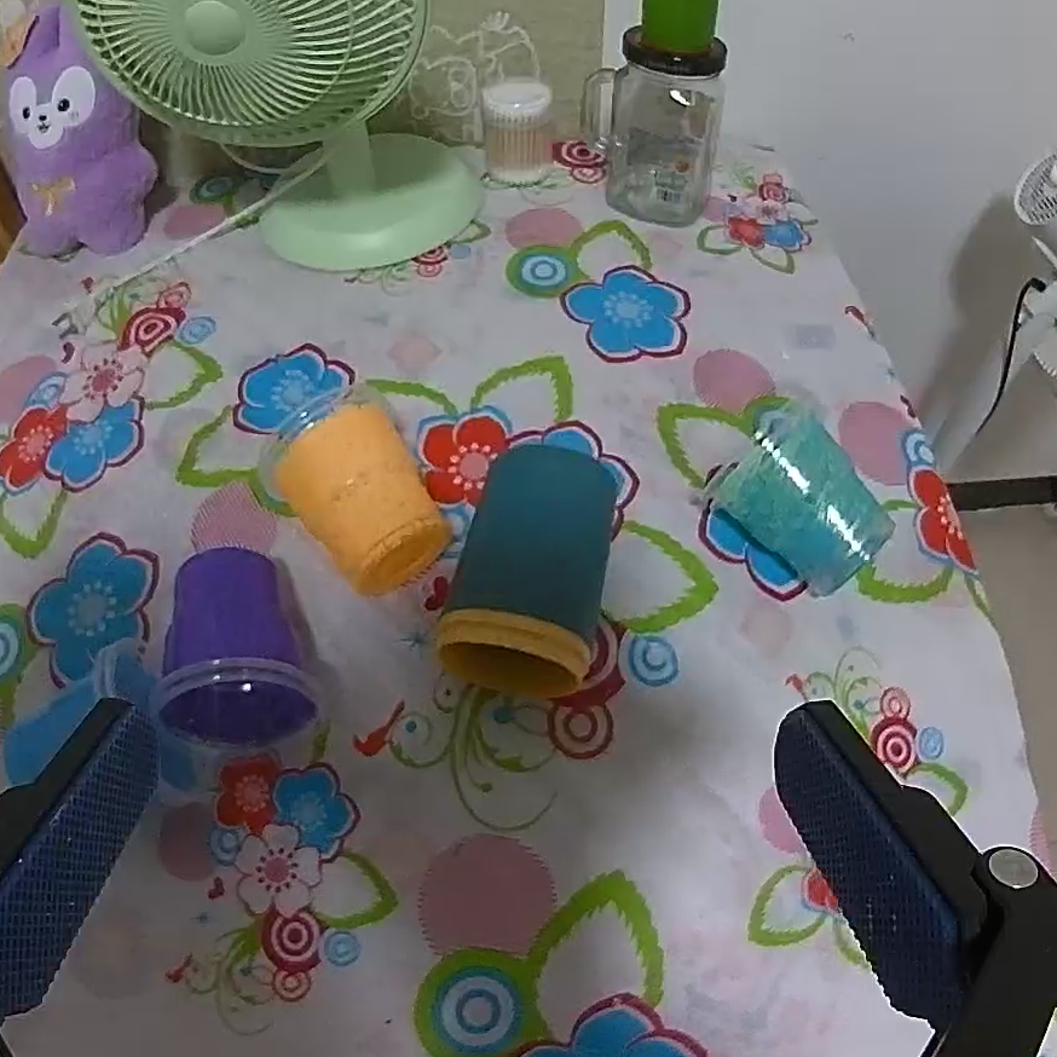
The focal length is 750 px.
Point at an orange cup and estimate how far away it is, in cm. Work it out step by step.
Location: (339, 461)
Edge pixels: (303, 523), (415, 464)
Apparent size = √((415 − 303)² + (523 − 464)²) = 127 px
Physical size ≈ 6.0 cm
Distance from the camera = focal length × physical size / apparent size = 750 × 6.0 / 127 = 35.4 cm
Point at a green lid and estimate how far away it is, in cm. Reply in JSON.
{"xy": [682, 3], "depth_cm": 38.7}
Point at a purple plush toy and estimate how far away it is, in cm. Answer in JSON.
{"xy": [84, 172], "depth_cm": 50.0}
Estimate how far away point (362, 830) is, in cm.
30.4
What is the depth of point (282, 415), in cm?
44.0
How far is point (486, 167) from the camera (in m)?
0.57
